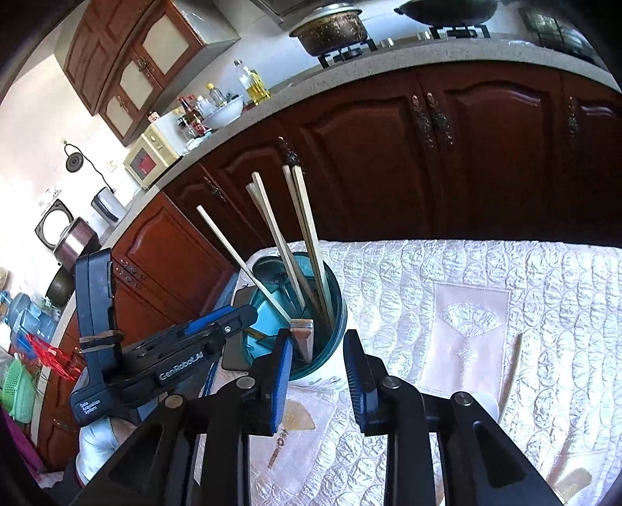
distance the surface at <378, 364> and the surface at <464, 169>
Around 649 mm.
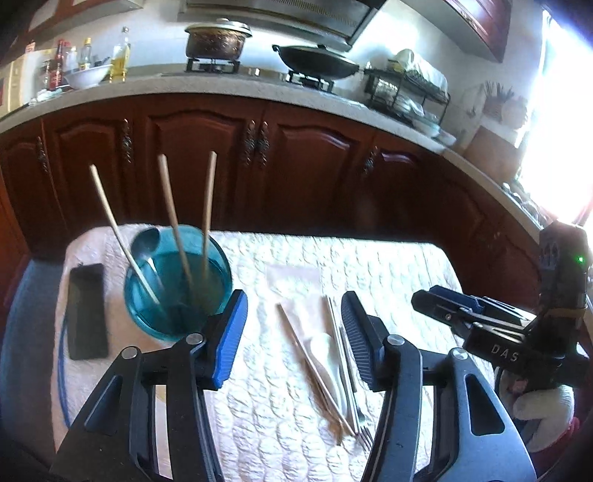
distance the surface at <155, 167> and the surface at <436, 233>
Around 1147 mm.
